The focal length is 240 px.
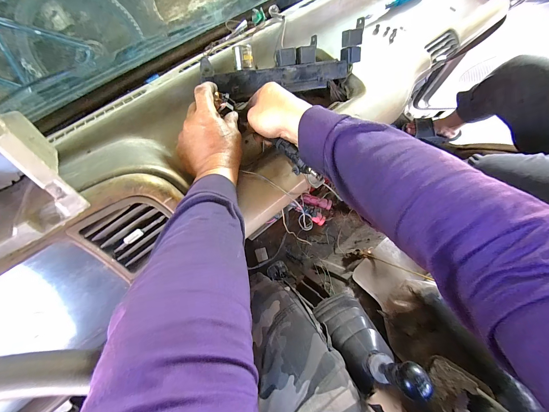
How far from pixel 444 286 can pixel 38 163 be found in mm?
367

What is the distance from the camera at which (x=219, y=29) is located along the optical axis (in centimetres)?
49.8

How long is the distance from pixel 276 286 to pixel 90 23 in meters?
1.74

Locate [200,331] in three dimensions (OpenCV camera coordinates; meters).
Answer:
(-0.048, 0.082, 0.160)

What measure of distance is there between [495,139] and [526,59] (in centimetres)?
34.6

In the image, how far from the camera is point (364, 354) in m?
0.46

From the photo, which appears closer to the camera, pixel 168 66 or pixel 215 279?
pixel 215 279

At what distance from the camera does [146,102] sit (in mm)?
392

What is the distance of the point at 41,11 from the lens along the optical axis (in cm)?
118.8

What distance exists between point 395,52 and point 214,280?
54.8cm

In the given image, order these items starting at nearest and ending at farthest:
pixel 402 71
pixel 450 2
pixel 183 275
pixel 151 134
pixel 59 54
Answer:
pixel 183 275 < pixel 151 134 < pixel 402 71 < pixel 450 2 < pixel 59 54

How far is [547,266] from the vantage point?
164mm

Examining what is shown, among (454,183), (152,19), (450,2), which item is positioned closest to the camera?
(454,183)

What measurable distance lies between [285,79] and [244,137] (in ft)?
0.41

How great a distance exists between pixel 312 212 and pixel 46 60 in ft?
5.45

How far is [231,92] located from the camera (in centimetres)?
41.3

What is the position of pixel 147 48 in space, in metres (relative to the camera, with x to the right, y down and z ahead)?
(-0.236, -0.293, 0.452)

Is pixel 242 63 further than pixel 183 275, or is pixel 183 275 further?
pixel 242 63

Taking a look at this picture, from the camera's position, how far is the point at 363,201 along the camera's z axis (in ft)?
0.90

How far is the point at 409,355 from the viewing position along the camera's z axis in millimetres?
574

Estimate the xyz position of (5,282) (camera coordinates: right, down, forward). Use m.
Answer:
(-0.494, 0.140, 0.447)

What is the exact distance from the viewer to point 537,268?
16.9 centimetres
